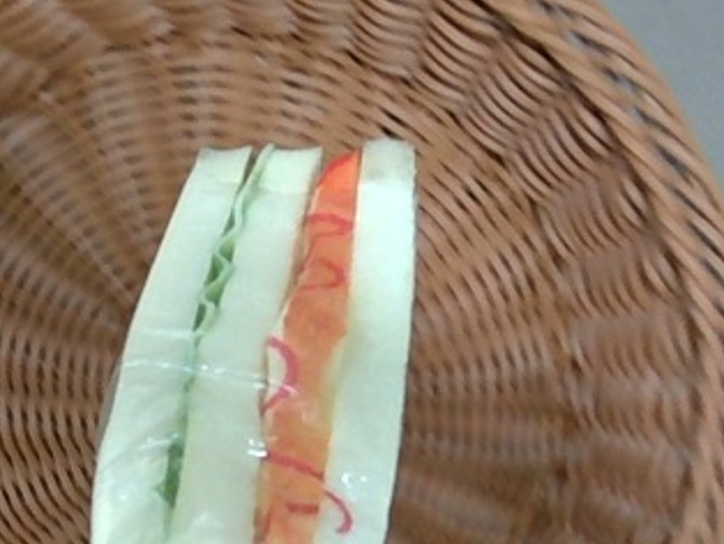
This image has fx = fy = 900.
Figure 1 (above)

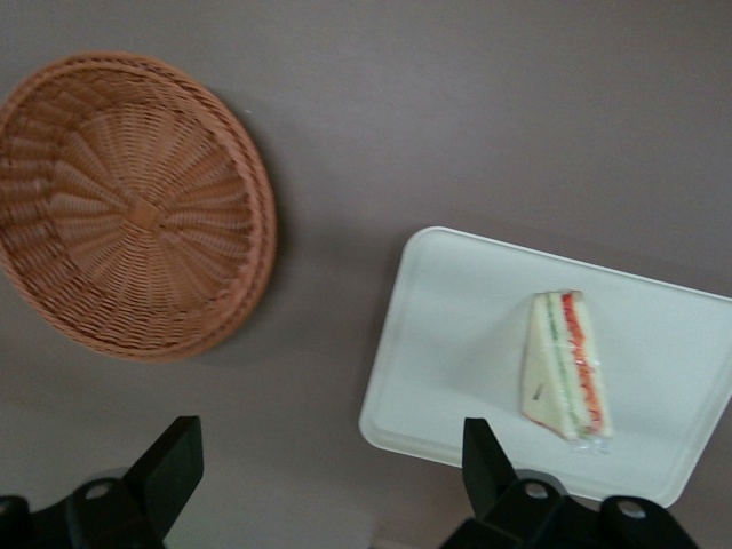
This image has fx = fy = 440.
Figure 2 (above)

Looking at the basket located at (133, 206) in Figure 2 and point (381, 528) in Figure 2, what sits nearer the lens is the basket located at (133, 206) in Figure 2.
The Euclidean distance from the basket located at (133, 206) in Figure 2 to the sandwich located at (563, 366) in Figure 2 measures 459 mm.
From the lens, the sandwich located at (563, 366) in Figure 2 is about 417 mm away.
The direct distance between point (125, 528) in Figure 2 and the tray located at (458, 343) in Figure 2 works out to 425 mm.
